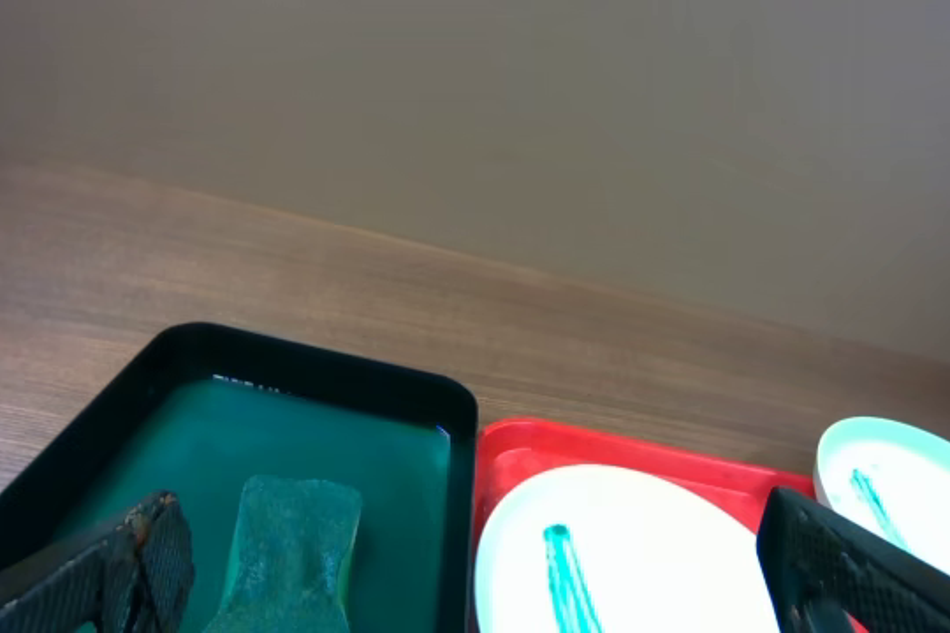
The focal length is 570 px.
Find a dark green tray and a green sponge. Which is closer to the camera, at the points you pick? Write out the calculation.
Dark green tray: pixel (234, 405), depth ≈ 33.4 cm
Green sponge: pixel (296, 521), depth ≈ 24.8 cm
Comparison: 24.8 < 33.4
Closer to the camera: green sponge
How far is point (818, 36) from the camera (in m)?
0.508
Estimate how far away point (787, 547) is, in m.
0.087
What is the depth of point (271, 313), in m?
0.431
